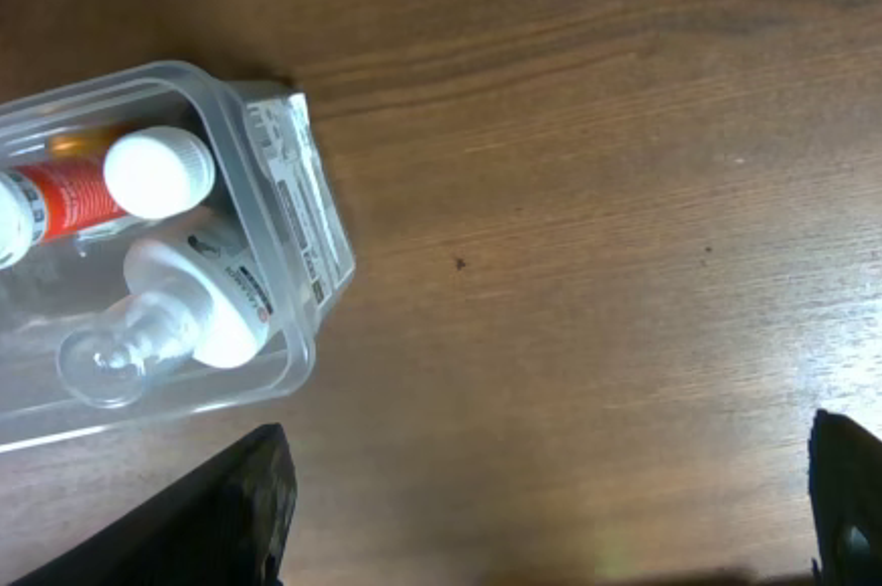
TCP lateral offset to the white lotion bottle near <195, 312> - Left by 121 millimeters
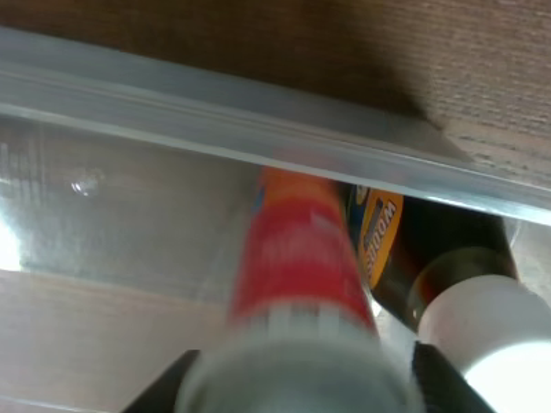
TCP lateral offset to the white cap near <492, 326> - Right by 39 millimeters
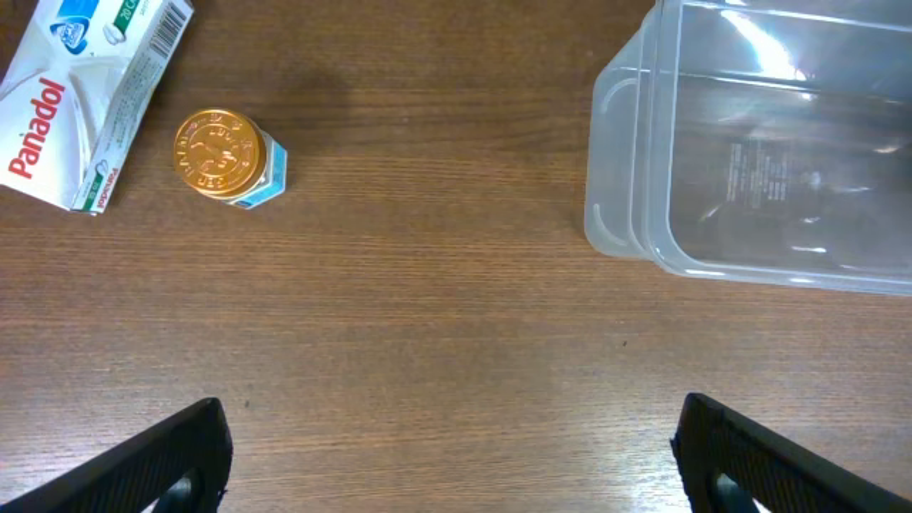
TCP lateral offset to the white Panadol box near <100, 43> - Left by 171 millimeters
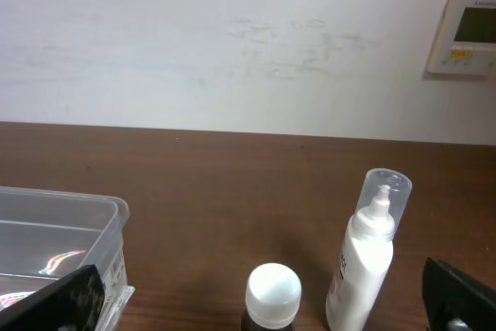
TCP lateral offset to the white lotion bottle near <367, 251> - Right by 81 millimeters
